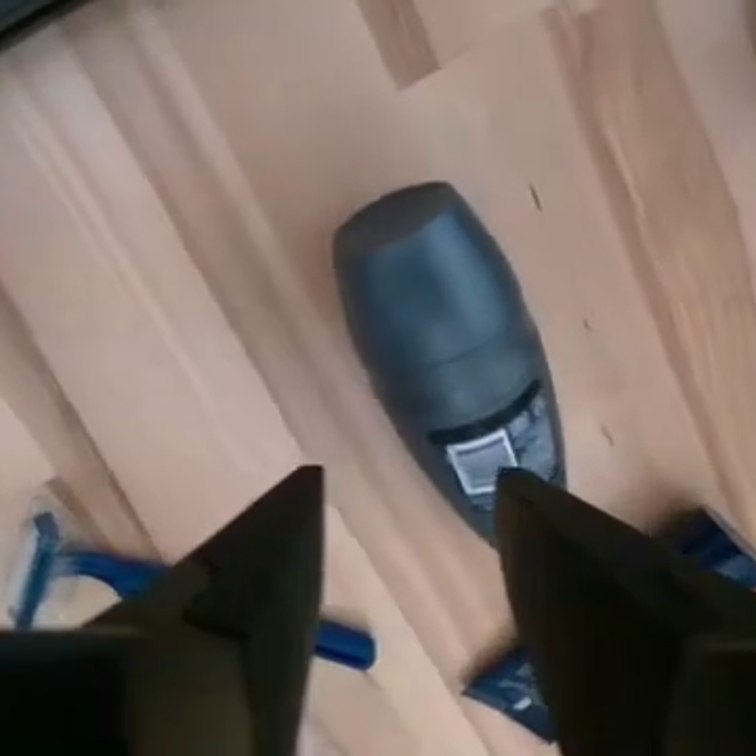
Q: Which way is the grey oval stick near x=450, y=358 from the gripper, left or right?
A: For the grey oval stick near x=450, y=358, it's right.
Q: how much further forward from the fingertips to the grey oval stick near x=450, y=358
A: Approximately 5.5 centimeters.
